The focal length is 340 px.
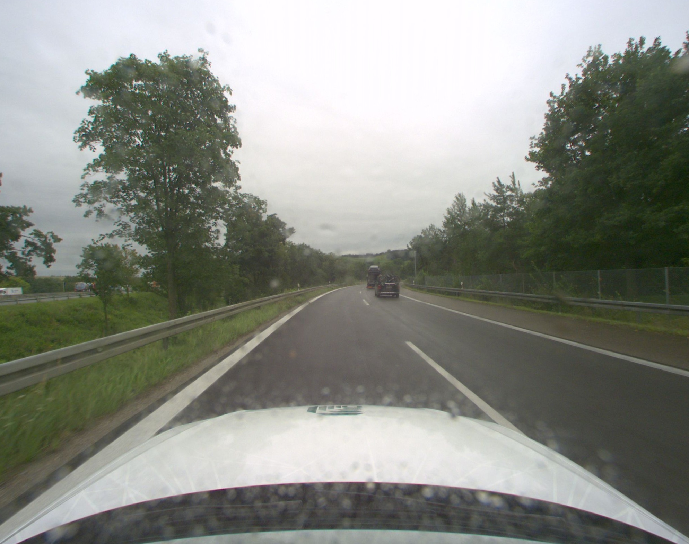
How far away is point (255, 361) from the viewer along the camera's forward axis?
6.40 metres

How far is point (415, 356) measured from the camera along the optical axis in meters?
6.75

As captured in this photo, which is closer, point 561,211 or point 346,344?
point 346,344

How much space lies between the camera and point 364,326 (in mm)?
11111

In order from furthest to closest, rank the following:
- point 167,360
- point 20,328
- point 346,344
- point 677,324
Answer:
point 20,328 > point 677,324 > point 346,344 > point 167,360

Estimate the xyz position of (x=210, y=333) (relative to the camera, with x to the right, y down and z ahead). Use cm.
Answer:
(-285, 128, 694)

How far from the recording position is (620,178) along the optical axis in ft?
49.3

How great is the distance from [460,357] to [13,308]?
45.6 meters

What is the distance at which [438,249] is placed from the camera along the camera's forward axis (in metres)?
53.9

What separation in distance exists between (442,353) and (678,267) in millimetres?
28589

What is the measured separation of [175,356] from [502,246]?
93.2 feet

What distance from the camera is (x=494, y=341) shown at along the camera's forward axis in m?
8.61

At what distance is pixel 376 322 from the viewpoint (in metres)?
12.0

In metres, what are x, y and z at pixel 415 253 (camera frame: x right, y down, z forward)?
(14.21, -3.68, 68.85)

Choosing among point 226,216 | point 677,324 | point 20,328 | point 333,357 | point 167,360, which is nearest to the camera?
point 167,360

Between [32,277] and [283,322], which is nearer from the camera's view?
[283,322]

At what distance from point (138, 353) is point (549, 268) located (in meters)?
22.2

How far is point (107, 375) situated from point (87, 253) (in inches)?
1486

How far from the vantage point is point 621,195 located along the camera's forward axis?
1822cm

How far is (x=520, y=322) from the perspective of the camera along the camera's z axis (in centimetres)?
1225

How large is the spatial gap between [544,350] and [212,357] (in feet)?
23.0

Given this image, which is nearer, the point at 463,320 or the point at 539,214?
the point at 463,320

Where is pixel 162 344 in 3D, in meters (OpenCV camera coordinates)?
(-3.76, 1.47, 6.73)
